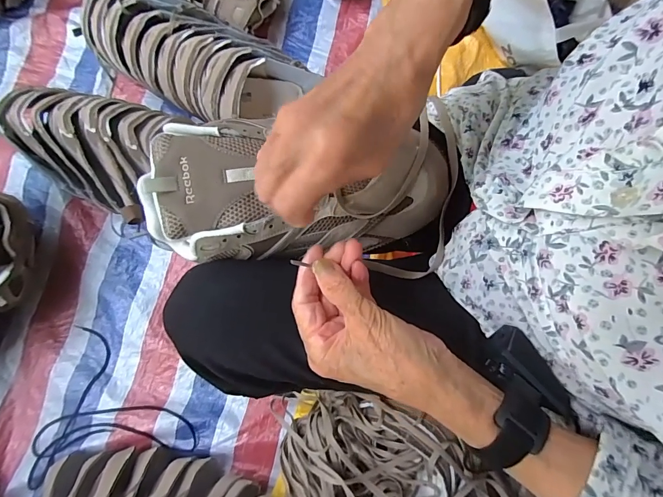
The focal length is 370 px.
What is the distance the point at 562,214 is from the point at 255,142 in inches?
9.45

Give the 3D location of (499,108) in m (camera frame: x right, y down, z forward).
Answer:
(0.168, -0.140, 0.355)

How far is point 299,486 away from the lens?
568 millimetres

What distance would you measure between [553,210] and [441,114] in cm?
17.6

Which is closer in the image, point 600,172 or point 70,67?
point 600,172

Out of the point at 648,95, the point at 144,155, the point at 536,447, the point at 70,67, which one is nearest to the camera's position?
the point at 648,95

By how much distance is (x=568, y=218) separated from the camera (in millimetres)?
217

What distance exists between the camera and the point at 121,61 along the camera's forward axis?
80.6 cm

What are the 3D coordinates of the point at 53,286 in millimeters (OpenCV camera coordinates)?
(-597, 79, 812)

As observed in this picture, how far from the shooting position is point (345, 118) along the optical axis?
194 mm

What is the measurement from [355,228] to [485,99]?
0.617ft

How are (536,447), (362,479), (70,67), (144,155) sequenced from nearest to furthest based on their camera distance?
(536,447) → (362,479) → (144,155) → (70,67)

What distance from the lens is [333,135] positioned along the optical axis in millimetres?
192

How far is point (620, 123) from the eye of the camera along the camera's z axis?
19.8cm

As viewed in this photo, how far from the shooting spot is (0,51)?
35.57 inches

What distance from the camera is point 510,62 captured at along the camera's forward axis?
0.811 meters

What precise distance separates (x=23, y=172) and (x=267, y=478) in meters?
0.845

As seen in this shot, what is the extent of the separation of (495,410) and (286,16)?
0.946 meters

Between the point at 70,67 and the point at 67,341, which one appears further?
the point at 70,67

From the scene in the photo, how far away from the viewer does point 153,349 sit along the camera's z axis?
0.776 metres

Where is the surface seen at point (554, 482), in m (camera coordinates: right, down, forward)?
(0.145, 0.151, 0.236)

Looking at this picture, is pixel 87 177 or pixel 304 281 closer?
pixel 304 281

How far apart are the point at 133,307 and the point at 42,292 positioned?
0.208 metres
